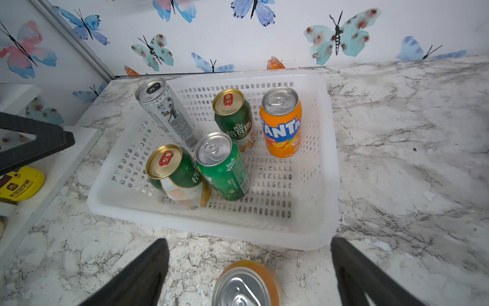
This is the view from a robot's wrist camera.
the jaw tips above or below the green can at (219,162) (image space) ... below
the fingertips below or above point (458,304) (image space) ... above
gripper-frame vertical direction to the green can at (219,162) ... down
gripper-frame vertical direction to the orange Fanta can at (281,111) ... up
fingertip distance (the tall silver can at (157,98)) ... 25.4 centimetres
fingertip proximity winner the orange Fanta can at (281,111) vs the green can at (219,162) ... the green can
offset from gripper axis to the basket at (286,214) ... 6.4 centimetres right, 12.1 centimetres down
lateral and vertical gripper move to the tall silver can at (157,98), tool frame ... 14.0 centimetres left, 3.9 centimetres up
